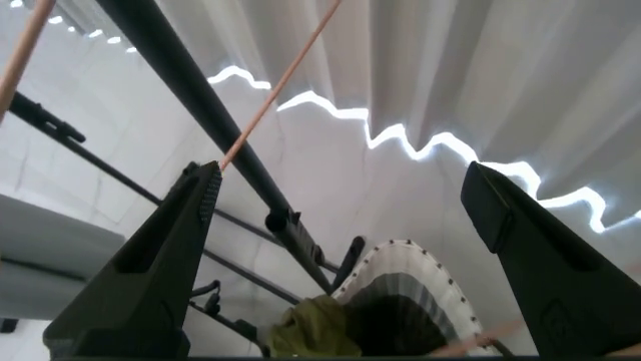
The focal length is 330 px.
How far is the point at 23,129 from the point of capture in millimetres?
1529

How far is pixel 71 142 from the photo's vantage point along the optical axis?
838mm

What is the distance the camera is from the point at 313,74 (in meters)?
1.175

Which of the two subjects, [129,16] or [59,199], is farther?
[59,199]

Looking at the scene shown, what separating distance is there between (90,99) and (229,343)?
133.6 cm

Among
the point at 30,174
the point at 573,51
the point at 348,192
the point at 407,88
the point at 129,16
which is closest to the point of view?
the point at 129,16

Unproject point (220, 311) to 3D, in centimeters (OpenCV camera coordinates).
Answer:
(-32.6, 43.0, 105.5)

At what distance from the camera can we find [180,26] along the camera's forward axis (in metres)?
1.258

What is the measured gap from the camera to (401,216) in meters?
1.100

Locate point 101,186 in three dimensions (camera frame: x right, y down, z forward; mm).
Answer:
(-911, 23, 1332)

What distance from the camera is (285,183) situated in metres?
1.215

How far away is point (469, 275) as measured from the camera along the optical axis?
3.282 ft

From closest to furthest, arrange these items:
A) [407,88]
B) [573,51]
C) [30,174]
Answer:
[573,51] < [407,88] < [30,174]

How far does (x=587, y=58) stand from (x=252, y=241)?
102.4cm

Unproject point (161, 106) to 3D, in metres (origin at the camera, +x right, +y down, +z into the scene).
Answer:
(-0.716, -0.333, 1.452)

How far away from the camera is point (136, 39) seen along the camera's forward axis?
0.545 feet

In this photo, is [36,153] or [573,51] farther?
[36,153]

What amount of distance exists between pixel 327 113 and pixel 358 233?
49.5cm

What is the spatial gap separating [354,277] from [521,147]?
702 millimetres

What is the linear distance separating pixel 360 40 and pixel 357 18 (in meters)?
0.078

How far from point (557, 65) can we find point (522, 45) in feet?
0.275

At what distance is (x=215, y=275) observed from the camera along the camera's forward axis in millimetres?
1103

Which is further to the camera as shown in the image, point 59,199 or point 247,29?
point 59,199
